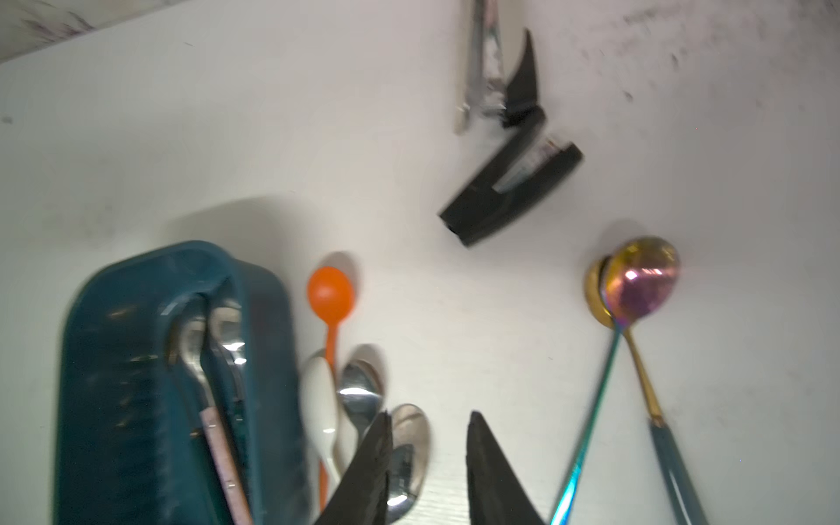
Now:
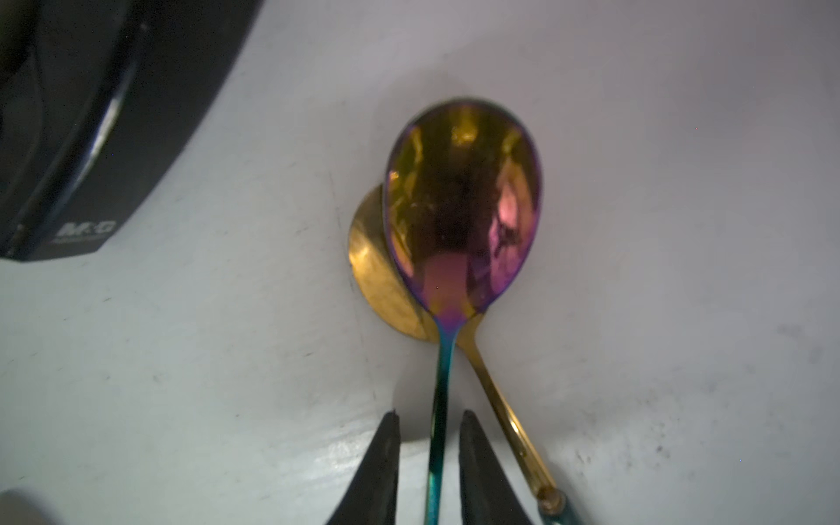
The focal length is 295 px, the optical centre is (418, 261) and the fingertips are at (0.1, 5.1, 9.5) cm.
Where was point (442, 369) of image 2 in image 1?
[614, 343]
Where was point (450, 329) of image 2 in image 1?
[620, 324]
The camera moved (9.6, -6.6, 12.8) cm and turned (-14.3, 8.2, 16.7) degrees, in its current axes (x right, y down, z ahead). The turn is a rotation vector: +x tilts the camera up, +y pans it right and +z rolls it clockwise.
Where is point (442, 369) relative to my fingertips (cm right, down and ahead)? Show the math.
Match in image 1: (614, 343)
Lens distortion: small
Without the rotation = (614, 343) rotated by (14.3, -8.2, -16.7) degrees = (560, 217)
Parallax in y = 217 − 369 = -152 px
Pixels from centre = 217 − 261 = -44 px
Depth = (focal length × move down − pixels from centre × move ahead) ÷ parallax = (295 × (-6.6) − (-44) × 12.8) ÷ (-152) = (-1947 − (-563.2)) ÷ (-152) = -1383.8 ÷ (-152) = 9.1 cm
Right of the camera ≈ 0.7 cm
Down from the camera ≈ 3.1 cm
From the fingertips = (right, down, depth) − fingertips = (0.7, 3.1, 9.1) − (0.1, 5.1, 9.5) = (0.6, -2.0, -0.4) cm
Between the fingers? no
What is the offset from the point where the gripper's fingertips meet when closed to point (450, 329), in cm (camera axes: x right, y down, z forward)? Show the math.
Match in image 1: (620, 324)
Lens distortion: small
Without the rotation = (620, 324) rotated by (14.3, -8.2, -16.7) degrees = (562, 198)
Parallax in y = 198 − 329 = -131 px
Pixels from centre = 198 − 261 = -63 px
Depth = (focal length × move down − pixels from centre × move ahead) ÷ parallax = (295 × (-6.6) − (-63) × 12.8) ÷ (-131) = (-1947 − (-806.4)) ÷ (-131) = -1140.6 ÷ (-131) = 8.7 cm
Right of the camera = (x − centre x) × depth ÷ focal length = (450 − 418) × 8.7 ÷ 295 = 0.9 cm
Down from the camera = (y − centre y) × depth ÷ focal length = (329 − 261) × 8.7 ÷ 295 = 2.0 cm
From the fingertips = (right, down, depth) − fingertips = (0.9, 2.0, 8.7) − (0.1, 5.1, 9.5) = (0.8, -3.1, -0.8) cm
Between the fingers? no
